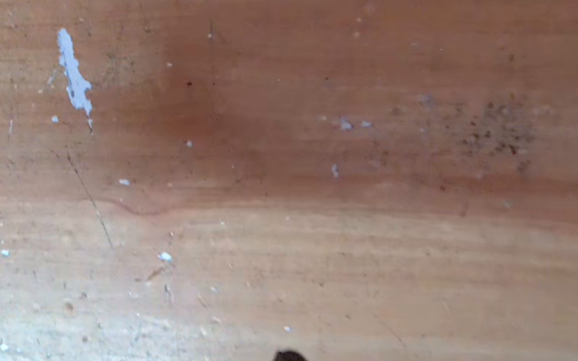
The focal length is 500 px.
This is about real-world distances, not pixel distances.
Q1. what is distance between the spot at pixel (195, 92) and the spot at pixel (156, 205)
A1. That's roughly 38 mm.

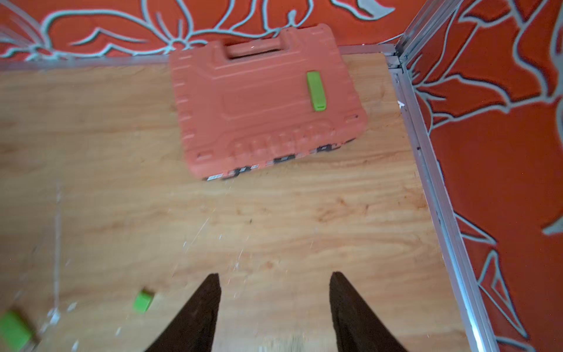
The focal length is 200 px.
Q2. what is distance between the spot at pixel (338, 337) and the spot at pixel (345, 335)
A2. That's roughly 21 mm.

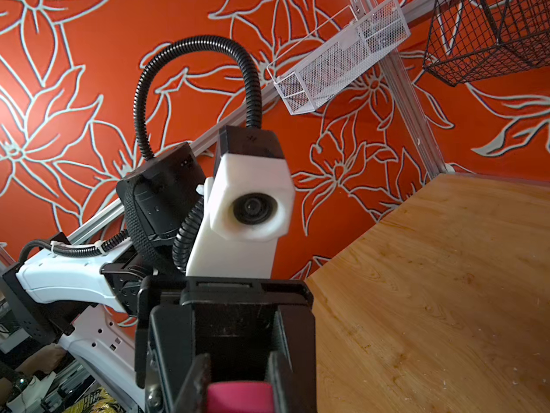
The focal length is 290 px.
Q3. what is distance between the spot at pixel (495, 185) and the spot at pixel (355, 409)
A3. That's roughly 538 mm.

